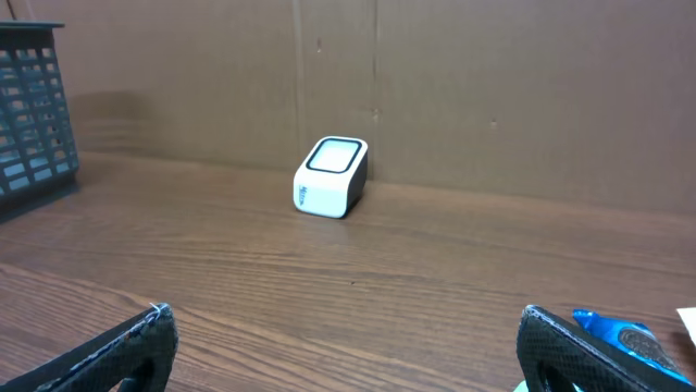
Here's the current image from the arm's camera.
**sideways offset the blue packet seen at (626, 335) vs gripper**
right 21.7 cm

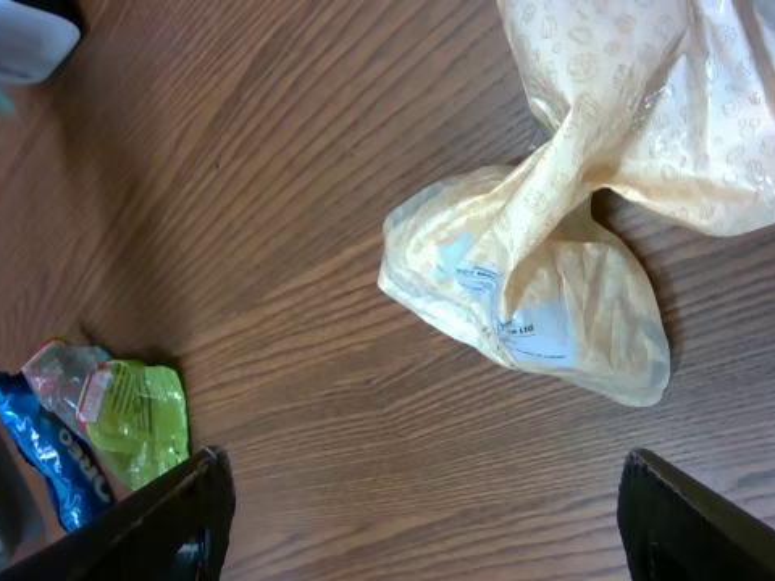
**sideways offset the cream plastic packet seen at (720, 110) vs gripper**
right 9.0 cm

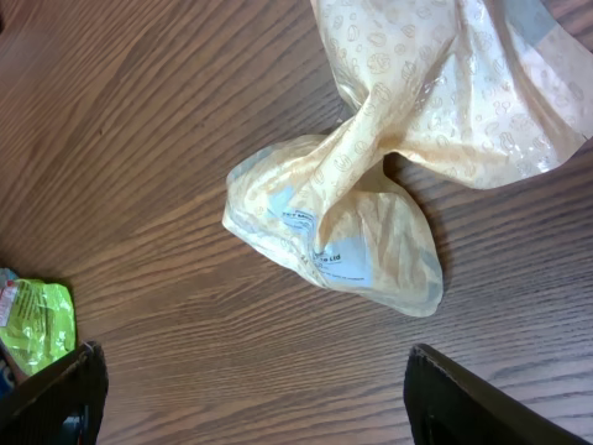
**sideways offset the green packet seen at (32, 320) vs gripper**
left 23.3 cm

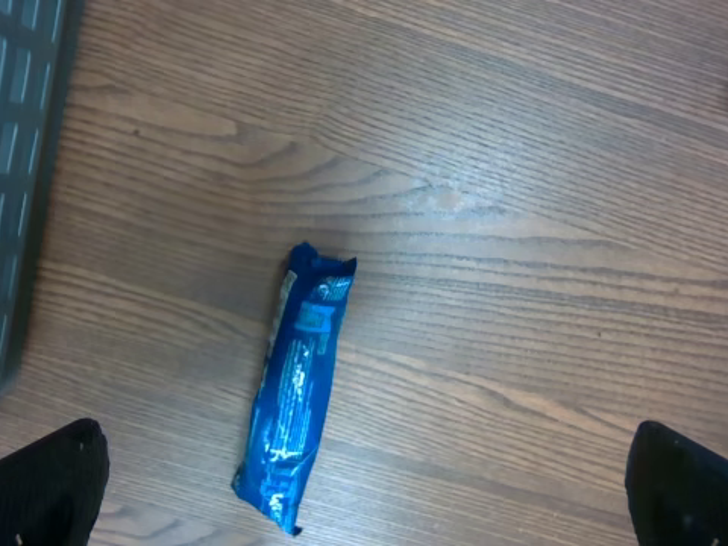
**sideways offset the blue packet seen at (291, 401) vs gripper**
left 4.2 cm

